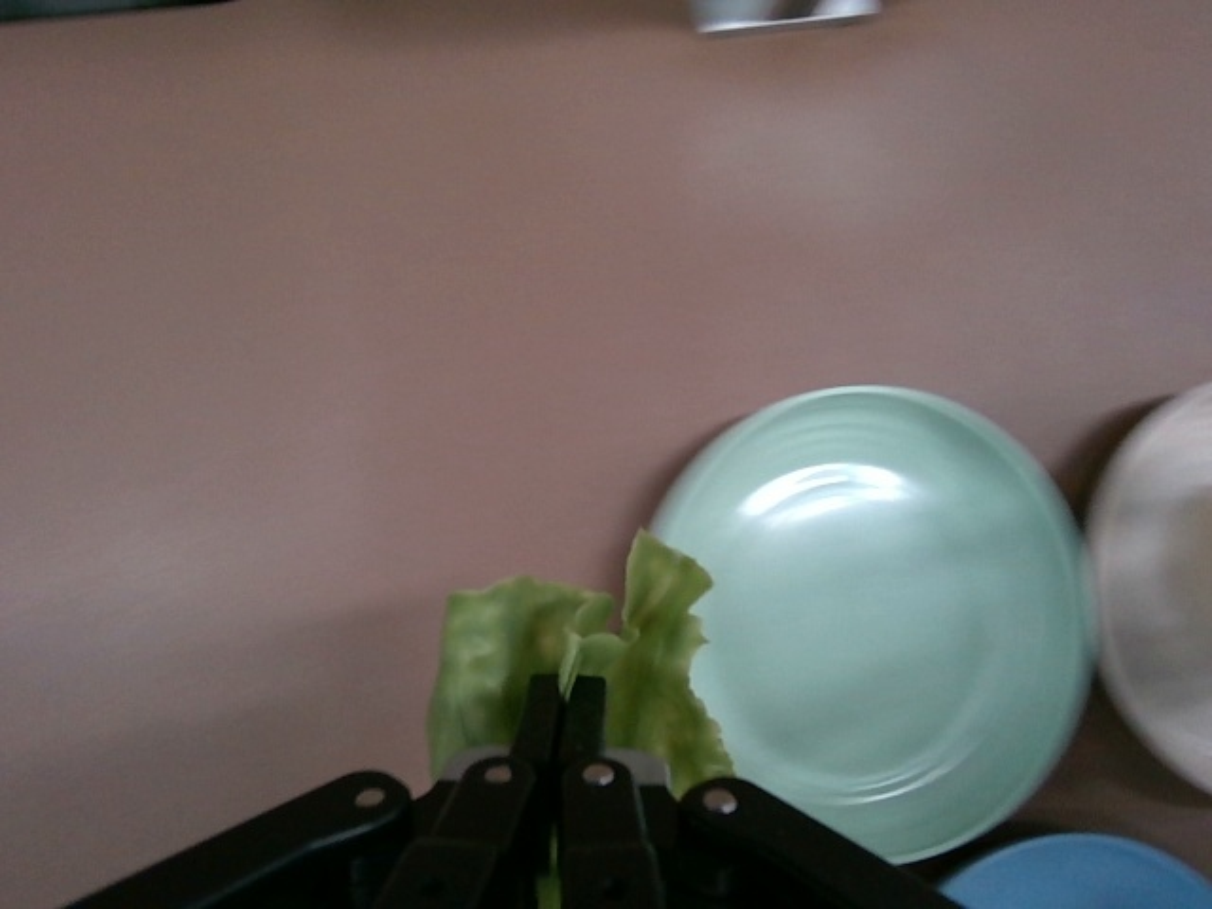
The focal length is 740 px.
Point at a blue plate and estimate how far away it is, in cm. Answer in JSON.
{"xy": [1067, 870], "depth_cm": 30.4}
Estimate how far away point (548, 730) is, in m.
0.135
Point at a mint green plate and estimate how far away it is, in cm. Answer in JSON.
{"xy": [894, 663], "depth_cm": 31.6}
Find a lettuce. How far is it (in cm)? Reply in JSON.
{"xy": [519, 629], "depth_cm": 16.3}
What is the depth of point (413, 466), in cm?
30.9
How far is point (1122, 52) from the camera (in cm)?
38.6
